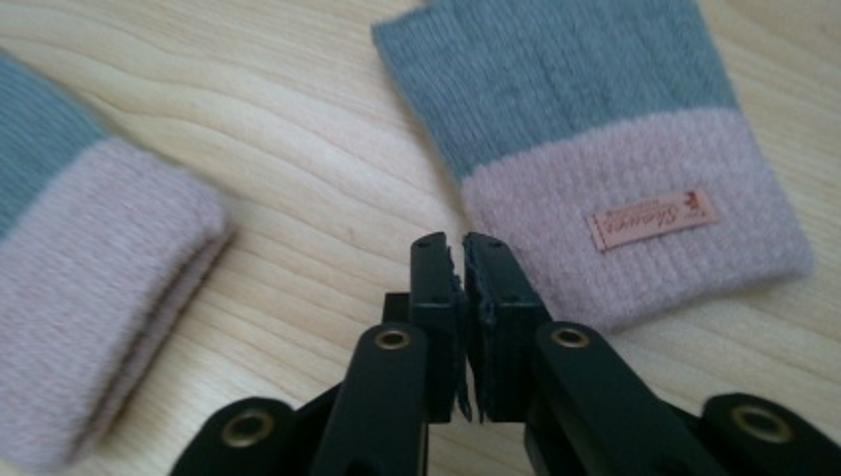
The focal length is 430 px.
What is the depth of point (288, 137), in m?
0.143
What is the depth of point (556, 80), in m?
0.132
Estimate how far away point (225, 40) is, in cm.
15.8
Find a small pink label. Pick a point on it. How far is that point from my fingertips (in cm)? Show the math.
Where the fingertips would meet: at (453, 262), depth ≈ 11.2 cm
Small pink label: at (653, 221), depth ≈ 11.7 cm
Ahead = object depth - fingertip depth = 11.7 - 11.2 = 0.5 cm
Right of the fingertips ≈ 5.5 cm
Down from the fingertips ≈ -1.1 cm
Total distance = sqrt(ahead^2 + right^2 + down^2) = sqrt(0.5^2 + 5.5^2 + (-1.1)^2) = 5.6 cm
